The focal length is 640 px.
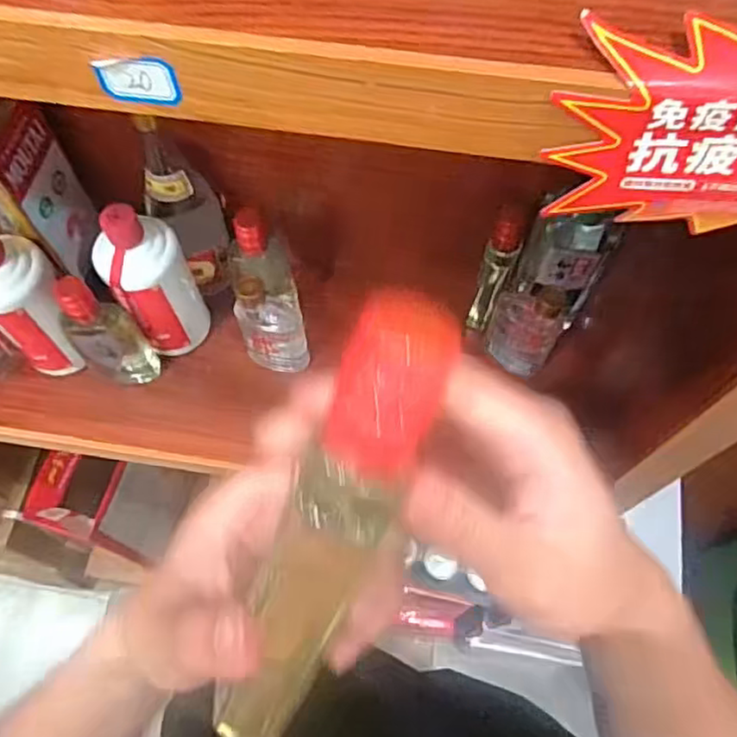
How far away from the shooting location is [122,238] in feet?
1.811

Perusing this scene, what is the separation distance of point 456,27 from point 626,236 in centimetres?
43.1

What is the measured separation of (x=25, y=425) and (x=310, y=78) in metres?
0.631

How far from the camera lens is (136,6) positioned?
0.204 metres

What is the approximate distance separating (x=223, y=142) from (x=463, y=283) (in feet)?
1.006

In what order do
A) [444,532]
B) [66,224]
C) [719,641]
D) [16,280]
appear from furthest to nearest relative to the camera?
[719,641] → [66,224] → [16,280] → [444,532]

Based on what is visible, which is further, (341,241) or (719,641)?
(719,641)

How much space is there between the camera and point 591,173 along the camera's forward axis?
21.6cm

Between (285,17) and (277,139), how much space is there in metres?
0.486

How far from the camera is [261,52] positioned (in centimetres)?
19.7

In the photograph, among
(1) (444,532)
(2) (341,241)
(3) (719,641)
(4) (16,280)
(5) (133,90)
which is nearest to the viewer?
(1) (444,532)

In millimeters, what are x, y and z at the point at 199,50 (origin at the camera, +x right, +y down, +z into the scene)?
(-53, -101, 202)

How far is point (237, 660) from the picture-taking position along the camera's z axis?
0.731 feet

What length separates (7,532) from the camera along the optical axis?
1163 millimetres

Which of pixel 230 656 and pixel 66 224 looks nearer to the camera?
pixel 230 656

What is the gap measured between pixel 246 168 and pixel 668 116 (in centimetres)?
54.1

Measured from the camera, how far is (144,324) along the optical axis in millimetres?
608

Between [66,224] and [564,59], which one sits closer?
[564,59]

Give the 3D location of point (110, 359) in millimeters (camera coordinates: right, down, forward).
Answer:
(-251, -9, 623)

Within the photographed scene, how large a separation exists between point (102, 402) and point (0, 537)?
2.081 feet

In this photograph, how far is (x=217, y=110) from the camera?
222mm

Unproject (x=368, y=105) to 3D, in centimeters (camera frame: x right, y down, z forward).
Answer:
(0.0, -8.4, 20.4)

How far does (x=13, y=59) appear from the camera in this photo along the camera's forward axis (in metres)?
0.214
